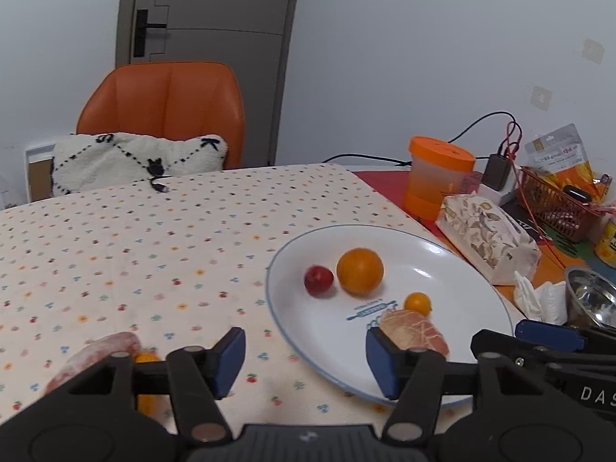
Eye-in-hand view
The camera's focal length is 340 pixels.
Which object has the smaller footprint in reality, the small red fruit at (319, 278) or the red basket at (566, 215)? The small red fruit.
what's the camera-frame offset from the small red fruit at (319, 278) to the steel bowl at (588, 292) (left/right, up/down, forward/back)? Right 35.3cm, down 2.9cm, forward 4.1cm.
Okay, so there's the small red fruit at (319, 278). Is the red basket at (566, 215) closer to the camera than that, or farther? Farther.
